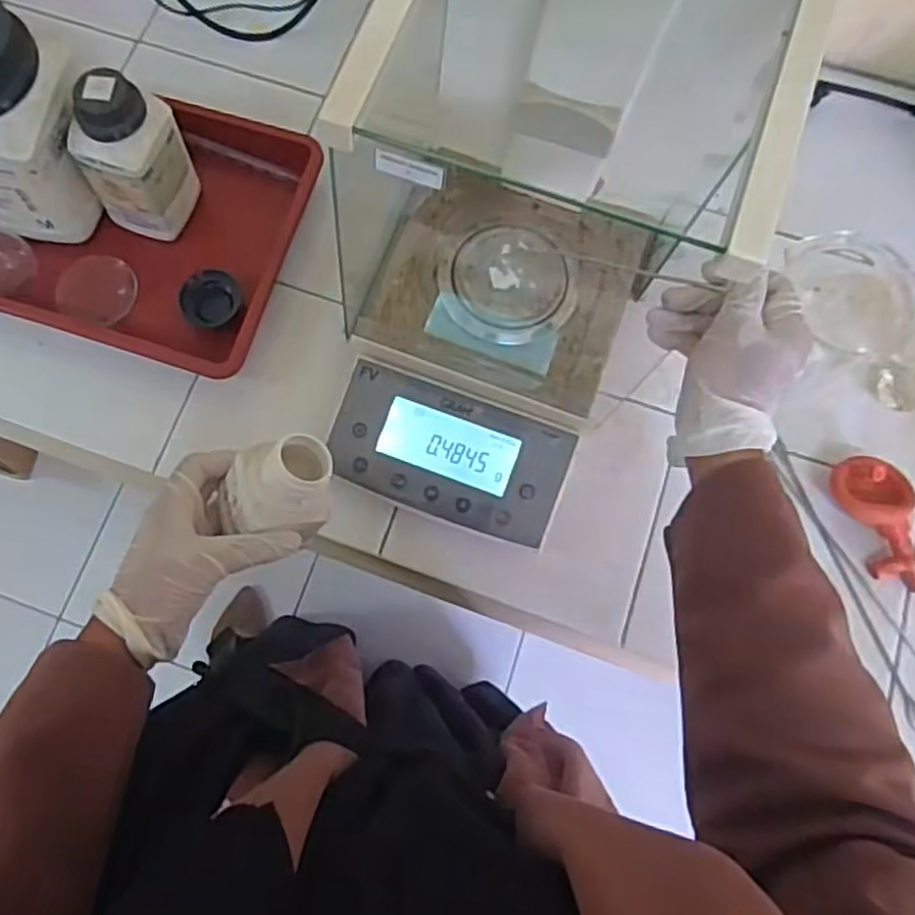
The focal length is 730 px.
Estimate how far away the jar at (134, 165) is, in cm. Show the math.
Edges: (81, 74), (179, 237)
Physical size ~ 15.9 cm
Apparent size = sqrt((179 - 81)**2 + (237 - 74)**2) = 190 px
Distance from the camera = focal length * physical size / apparent size = 730 * 15.9 / 190 = 61.1 cm
